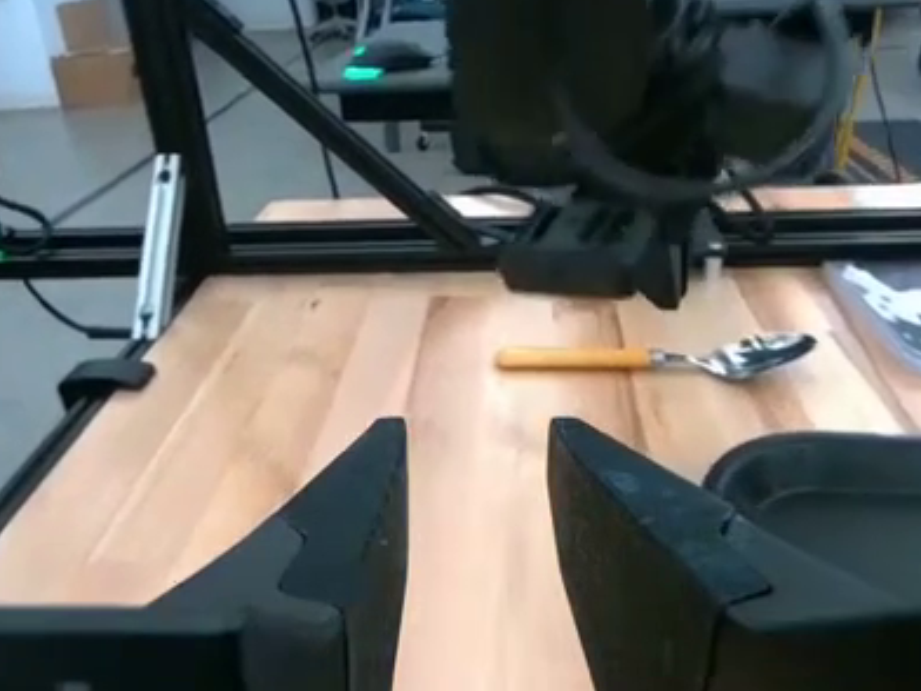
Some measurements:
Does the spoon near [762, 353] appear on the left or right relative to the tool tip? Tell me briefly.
Looks like right.
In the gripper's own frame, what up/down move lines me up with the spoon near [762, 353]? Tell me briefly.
Move the gripper 12.9cm down.
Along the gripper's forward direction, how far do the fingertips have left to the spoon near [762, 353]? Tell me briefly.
I'd say 32.8cm.
